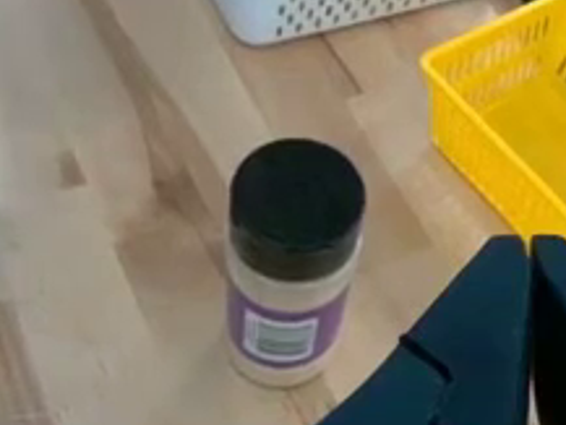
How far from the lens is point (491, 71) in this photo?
1.400ft

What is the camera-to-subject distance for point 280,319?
1.044 feet

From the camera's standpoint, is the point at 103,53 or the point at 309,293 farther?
the point at 103,53

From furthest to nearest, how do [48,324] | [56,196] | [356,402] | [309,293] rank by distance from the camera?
1. [56,196]
2. [48,324]
3. [309,293]
4. [356,402]

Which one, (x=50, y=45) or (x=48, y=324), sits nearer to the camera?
(x=48, y=324)

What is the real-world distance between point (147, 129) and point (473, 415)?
383 millimetres

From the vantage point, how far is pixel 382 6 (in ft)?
1.524

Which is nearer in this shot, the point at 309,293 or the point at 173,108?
the point at 309,293

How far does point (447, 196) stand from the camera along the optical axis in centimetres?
41.9

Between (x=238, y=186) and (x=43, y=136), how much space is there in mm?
172

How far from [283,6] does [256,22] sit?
17mm

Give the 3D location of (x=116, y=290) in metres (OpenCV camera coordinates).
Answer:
(-0.068, 0.032, 0.387)

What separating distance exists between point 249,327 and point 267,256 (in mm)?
55

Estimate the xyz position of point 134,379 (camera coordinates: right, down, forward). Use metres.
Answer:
(-0.056, 0.066, 0.365)

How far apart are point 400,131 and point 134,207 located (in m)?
0.135

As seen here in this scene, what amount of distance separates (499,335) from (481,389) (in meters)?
0.010

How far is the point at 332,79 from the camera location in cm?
45.6

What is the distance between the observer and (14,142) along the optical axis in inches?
16.78

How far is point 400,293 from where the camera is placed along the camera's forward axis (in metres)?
0.389

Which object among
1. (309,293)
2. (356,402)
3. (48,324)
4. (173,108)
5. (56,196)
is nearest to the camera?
(356,402)

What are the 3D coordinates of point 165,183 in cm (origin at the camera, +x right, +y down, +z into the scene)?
(-5.2, -1.4, 41.7)

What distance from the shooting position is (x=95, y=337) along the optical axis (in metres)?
0.375

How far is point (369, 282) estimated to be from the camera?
39.2 cm
